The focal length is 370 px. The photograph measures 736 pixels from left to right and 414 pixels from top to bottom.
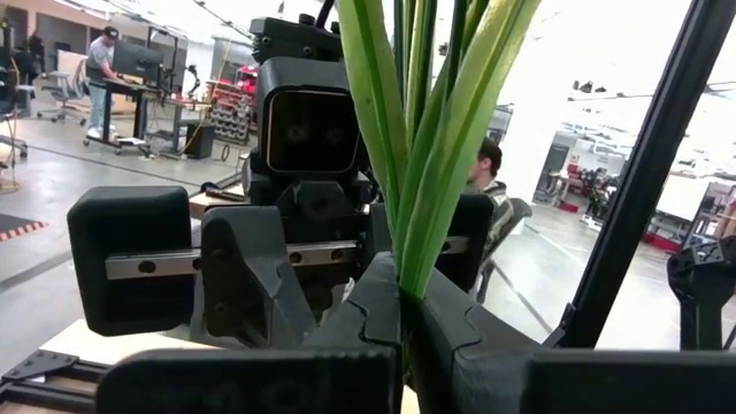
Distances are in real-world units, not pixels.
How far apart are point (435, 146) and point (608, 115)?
17.006ft

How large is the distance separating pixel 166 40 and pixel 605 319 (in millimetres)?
5435

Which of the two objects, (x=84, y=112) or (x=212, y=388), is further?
(x=84, y=112)

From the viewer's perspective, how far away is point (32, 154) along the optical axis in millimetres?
4016

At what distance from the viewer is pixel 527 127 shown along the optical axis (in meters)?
4.49

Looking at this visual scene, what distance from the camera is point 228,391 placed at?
0.04 metres

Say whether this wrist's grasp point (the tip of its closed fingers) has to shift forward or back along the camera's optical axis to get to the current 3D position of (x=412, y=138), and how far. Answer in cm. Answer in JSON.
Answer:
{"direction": "back", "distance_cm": 2.1}

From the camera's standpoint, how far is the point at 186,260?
0.16m

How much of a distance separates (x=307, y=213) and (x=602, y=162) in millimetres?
5232

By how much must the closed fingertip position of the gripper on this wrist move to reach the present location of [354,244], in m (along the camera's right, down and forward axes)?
(-0.018, -0.002, 0.077)

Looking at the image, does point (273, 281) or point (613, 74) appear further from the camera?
point (613, 74)

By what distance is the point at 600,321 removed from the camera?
18.63 inches

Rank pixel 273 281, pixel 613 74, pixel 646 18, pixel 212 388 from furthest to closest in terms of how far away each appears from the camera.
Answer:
pixel 613 74 → pixel 646 18 → pixel 273 281 → pixel 212 388

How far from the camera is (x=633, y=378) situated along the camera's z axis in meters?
0.04

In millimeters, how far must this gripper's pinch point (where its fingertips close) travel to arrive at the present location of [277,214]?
67

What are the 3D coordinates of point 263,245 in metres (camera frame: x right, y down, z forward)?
(-0.042, 0.014, 0.145)

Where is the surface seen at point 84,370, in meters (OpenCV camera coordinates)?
(-0.421, 0.237, 0.542)

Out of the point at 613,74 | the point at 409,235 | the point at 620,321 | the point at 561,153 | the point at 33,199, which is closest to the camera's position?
the point at 409,235

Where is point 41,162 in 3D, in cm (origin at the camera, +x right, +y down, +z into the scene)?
(-344.7, -49.5, 386.3)

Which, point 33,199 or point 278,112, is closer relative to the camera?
point 278,112

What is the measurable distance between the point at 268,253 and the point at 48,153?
5.46 m

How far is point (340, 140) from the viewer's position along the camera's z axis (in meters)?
0.19

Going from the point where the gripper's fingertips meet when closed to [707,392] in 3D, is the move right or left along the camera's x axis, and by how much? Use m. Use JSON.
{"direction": "right", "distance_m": 0.022}

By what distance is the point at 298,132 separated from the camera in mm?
179

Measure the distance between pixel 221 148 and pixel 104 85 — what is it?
149.0 cm

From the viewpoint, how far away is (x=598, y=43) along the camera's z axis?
13.191 feet

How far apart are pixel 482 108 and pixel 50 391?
672mm
